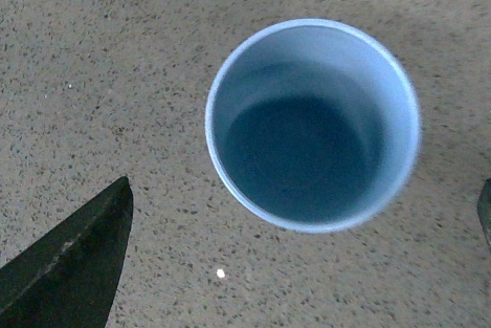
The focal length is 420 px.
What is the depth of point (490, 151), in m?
0.248
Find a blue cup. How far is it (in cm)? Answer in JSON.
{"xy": [312, 117], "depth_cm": 25.1}
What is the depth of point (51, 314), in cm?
6.8
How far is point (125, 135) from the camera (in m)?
0.252
